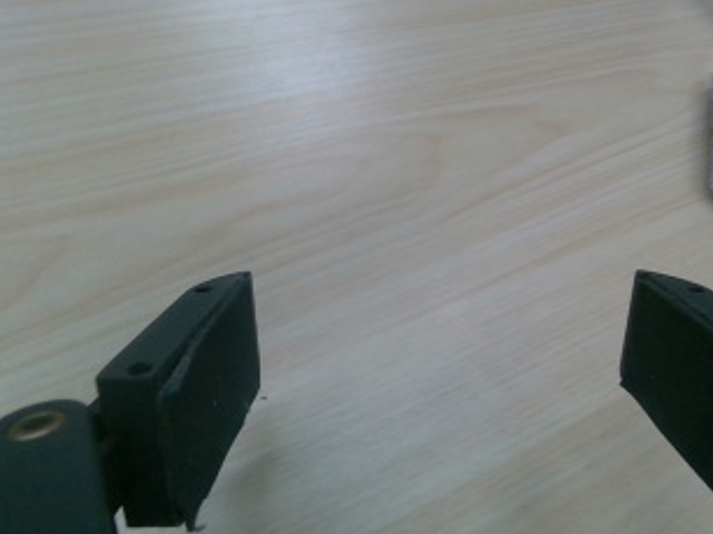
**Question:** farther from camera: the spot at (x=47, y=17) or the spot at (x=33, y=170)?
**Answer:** spot at (x=47, y=17)

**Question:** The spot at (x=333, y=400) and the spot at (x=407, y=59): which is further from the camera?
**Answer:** spot at (x=407, y=59)

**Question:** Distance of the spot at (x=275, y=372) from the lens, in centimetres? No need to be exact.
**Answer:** 13

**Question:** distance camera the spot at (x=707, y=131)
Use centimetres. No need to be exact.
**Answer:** 20

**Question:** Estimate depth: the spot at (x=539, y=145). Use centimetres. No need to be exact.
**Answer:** 19

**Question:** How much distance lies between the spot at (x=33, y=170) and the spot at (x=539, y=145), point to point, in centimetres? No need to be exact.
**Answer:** 18

